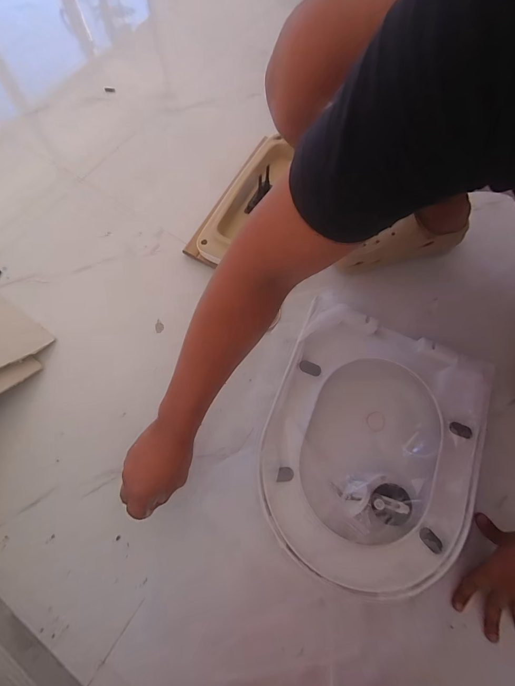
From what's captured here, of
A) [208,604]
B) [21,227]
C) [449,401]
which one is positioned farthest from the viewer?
[21,227]

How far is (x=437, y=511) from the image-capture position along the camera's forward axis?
0.500 meters

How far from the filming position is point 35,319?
57.5 centimetres

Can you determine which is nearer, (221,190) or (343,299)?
(343,299)

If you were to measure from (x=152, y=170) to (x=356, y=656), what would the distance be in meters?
0.920

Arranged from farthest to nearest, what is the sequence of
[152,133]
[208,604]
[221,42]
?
[221,42], [152,133], [208,604]

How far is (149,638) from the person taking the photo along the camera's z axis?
1.456ft

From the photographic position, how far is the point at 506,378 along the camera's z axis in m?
0.593

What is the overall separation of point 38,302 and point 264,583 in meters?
0.593

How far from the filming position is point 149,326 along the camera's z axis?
0.591m

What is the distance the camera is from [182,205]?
2.240 feet

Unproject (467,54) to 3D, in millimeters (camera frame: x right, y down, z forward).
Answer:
(109, -151, 166)

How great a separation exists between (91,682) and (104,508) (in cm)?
20.3

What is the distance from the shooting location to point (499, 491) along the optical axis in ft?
1.753

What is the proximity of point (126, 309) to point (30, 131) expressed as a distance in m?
0.488

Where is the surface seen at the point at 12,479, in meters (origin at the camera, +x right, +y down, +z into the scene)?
(-0.386, 0.214, 0.507)

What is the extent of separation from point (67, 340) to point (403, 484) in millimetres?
605

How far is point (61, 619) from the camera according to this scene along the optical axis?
0.449m

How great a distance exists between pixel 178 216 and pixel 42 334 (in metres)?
0.347

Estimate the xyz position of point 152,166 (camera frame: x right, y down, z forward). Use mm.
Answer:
(-236, -398, 709)

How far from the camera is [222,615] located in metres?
0.417

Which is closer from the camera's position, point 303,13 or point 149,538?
point 303,13

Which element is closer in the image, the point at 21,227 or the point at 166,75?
the point at 21,227
